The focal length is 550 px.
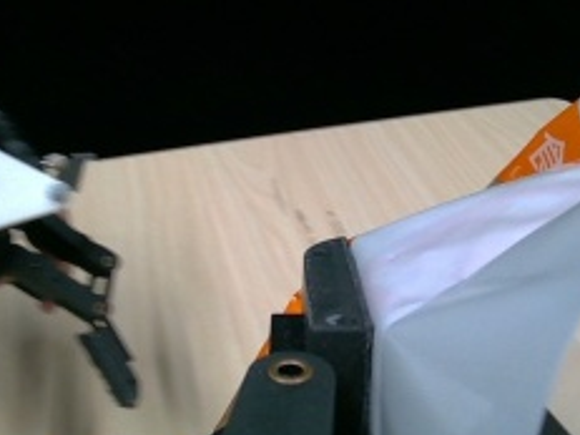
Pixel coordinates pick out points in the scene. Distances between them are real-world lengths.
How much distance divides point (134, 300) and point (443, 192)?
266mm

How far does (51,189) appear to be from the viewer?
19.1 cm

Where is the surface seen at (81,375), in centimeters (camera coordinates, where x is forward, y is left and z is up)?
(32.2, 12.4, -9.4)

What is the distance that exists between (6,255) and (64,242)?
0.086 ft

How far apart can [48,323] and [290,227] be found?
183 mm

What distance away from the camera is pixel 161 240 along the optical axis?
0.41 metres

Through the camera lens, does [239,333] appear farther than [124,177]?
No

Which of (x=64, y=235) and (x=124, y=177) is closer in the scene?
(x=64, y=235)

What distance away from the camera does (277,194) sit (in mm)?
454

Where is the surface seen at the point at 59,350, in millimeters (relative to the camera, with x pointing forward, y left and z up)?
(334, 143, -82)

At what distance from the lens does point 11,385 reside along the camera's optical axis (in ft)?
1.03

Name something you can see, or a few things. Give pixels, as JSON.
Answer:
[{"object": "bag", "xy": [520, 318]}]

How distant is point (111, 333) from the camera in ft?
0.81

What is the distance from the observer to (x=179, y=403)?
0.31m

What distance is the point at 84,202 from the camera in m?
0.44

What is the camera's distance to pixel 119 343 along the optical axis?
0.810ft

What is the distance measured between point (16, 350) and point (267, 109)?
0.50 metres
